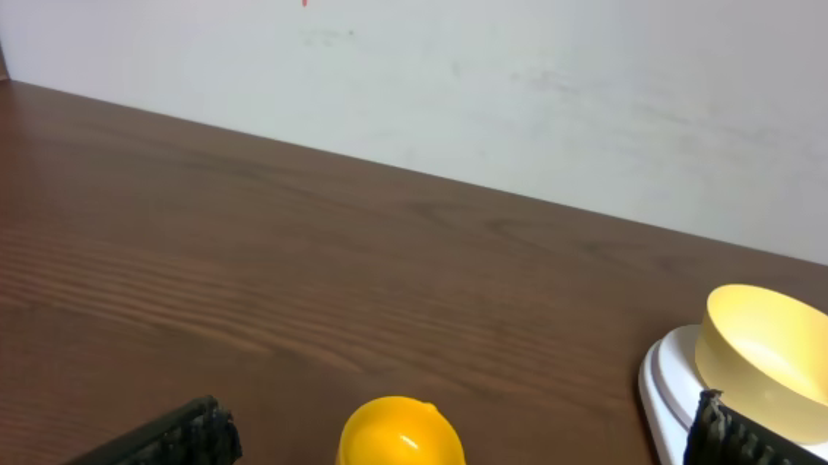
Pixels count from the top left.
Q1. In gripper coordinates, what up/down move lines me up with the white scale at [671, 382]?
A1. down by 14.3 cm

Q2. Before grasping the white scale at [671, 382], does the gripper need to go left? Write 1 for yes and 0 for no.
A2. 0

